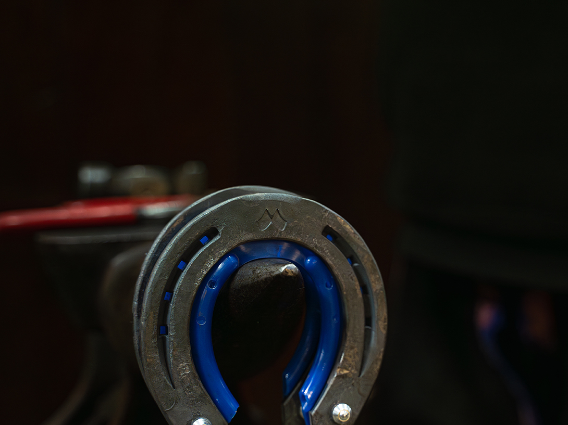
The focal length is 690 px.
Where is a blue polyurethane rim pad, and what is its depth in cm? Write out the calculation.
Location: (314, 286)
Opposite edges: (208, 393), (320, 258)
Size in the image = √((320 − 208)² + (393 − 258)²) = 175 px
Real size ≈ 8.5 cm
Depth = focal length × real size ÷ size in the image = 690 × 8.5 ÷ 175 = 33.5 cm
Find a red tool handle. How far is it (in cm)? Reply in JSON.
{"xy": [91, 213], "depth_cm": 48.2}
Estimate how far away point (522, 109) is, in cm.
64.0
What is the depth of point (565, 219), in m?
0.63
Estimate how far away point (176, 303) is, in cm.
31.4
